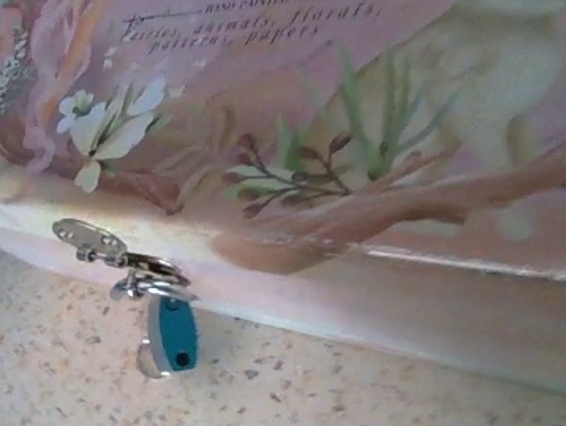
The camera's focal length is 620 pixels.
Between the surface at [448, 170] and the surface at [188, 224], which is further from where the shot was taken?
=> surface at [188, 224]
Can you tell how far the surface at [199, 125] is from the camera, in centimeters? Leave out the unit.
=> 13.4
From the camera's point of view, is the surface at [350, 268] more than 20 cm away?
=> No
What is the distance between the camera and the surface at [76, 262], in centimeters? Leave out the unit.
=> 20.9
how far behind the surface at [334, 84], depth-wise, is the surface at [223, 22], in centimeters? Leave out the unit.
=> 2.4
How far is the surface at [223, 22] located from the surface at [188, 224], in centimeters? Leave out the unit.
=> 5.3
